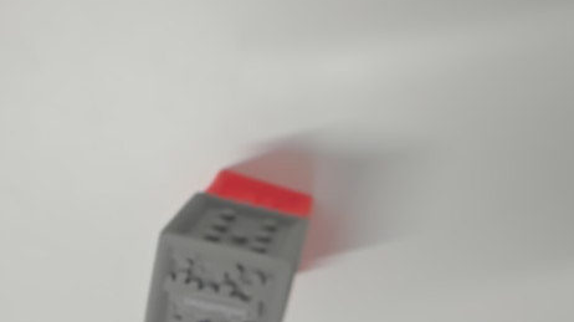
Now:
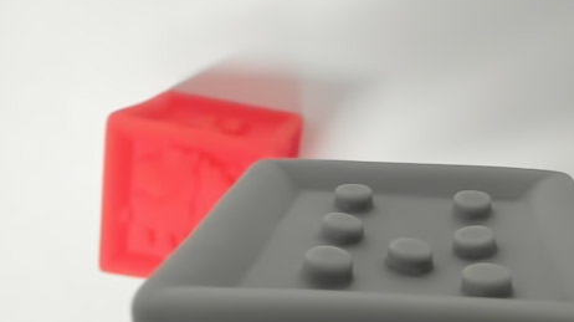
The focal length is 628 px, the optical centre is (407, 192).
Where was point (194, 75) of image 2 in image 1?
[243, 161]
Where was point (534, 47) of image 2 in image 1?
[476, 173]
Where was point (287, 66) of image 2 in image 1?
[308, 163]
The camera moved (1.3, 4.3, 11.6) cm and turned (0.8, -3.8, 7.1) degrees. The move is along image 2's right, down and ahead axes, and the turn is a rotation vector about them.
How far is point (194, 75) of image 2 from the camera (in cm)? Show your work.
Match in image 1: (243, 161)
Lens distortion: small
Corrected for the turn = (243, 161) rotated by (-0.8, 3.8, -7.1) degrees = (285, 188)
Disparity in y = 188 - 75 = 113 px
Pixels from centre = 188 - 192 = -4 px
Depth = (focal length · move down - pixels from centre · move ahead) / disparity = (628 · 4.3 - (-4) · 11.6) / 113 = (2700.4 - (-46.4)) / 113 = 2746.8 / 113 = 24.3 cm
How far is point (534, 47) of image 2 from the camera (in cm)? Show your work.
Match in image 1: (476, 173)
Lens distortion: small
Corrected for the turn = (476, 173) rotated by (-0.8, 3.8, -7.1) degrees = (516, 171)
Disparity in y = 171 - 47 = 124 px
Pixels from centre = 171 - 192 = -21 px
Depth = (focal length · move down - pixels from centre · move ahead) / disparity = (628 · 4.3 - (-21) · 11.6) / 124 = (2700.4 - (-243.6)) / 124 = 2944 / 124 = 23.7 cm
